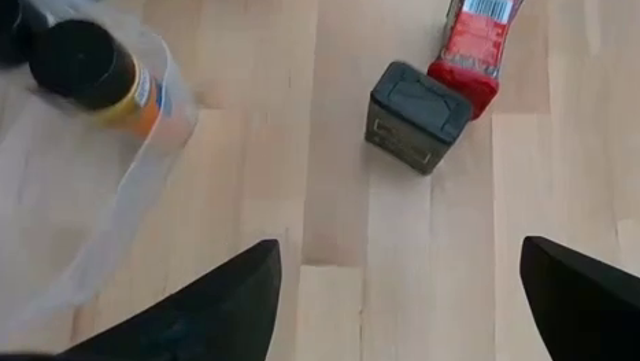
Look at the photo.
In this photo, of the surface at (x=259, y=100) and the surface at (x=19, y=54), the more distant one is the surface at (x=259, y=100).
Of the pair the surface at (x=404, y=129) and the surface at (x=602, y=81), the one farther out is the surface at (x=602, y=81).
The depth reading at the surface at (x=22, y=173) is thirty-five centimetres.
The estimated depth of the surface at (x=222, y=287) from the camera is eight centimetres.
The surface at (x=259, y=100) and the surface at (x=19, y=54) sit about fifteen centimetres from each other.
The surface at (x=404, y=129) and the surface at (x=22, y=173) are twenty-nine centimetres apart.
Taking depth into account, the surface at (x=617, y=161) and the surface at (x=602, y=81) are seven centimetres apart.
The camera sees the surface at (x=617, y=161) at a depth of thirty-two centimetres.
